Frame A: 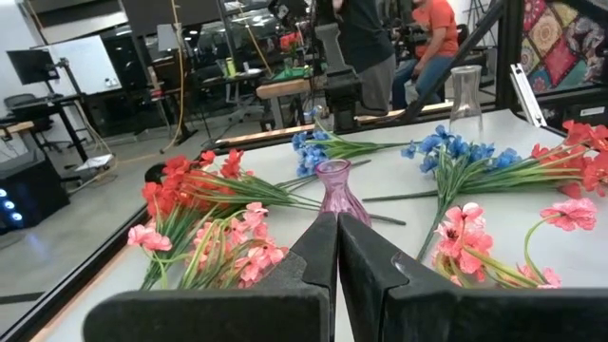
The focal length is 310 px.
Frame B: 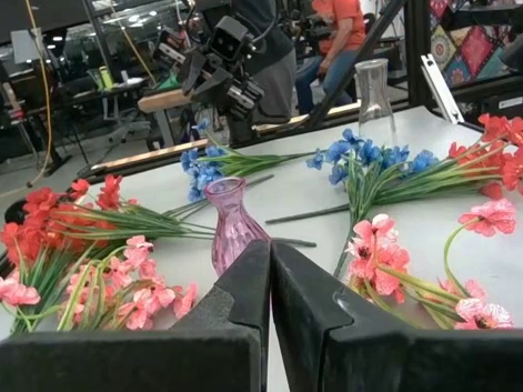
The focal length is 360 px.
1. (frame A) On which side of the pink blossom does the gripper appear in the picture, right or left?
left
